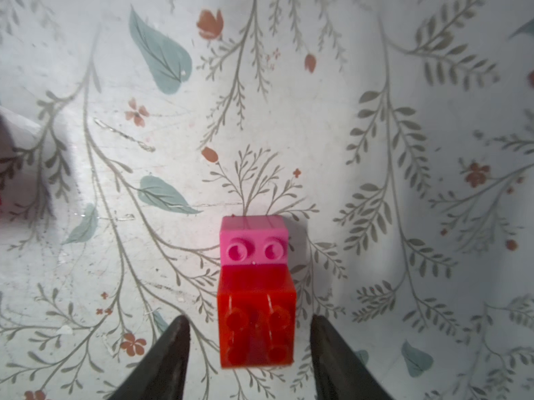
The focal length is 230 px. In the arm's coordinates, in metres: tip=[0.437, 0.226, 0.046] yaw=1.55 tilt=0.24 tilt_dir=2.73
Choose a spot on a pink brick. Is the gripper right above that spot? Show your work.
Pink brick: pixel (252, 236)
Where the gripper would land: (253, 329)
Offset right in the image: about 0.000 m
Offset up in the image: about 0.032 m
Image right, in the arm's axes = (cos(yaw), sin(yaw)) = (cos(1.55), sin(1.55)) = (0.021, 1.000)
Image up, in the arm's axes = (-sin(yaw), cos(yaw)) = (-1.000, 0.021)
Move = offset right * image right + offset up * image up = 0.000 * (0.021, 1.000) + 0.032 * (-1.000, 0.021) = (-0.032, 0.001) m
Target = tip + move = (0.437, 0.226) + (-0.032, 0.001) = (0.405, 0.227) m
Length of the move = sqrt((-0.032)^2 + 0.001^2) = 0.032 m
Lined up (within 0.02 m)? 0.032 >= 0.02, so no
